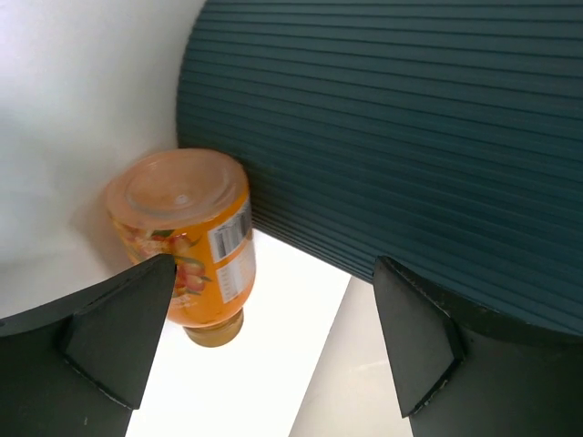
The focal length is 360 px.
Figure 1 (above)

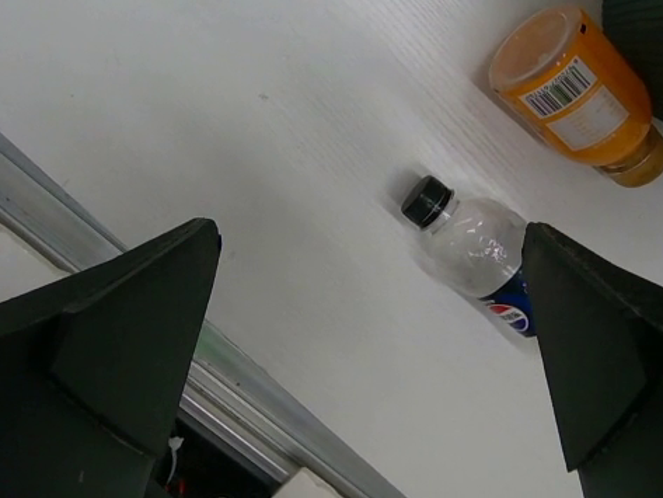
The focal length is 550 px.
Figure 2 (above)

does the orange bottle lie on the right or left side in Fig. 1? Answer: left
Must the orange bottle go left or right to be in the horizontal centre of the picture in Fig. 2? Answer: left
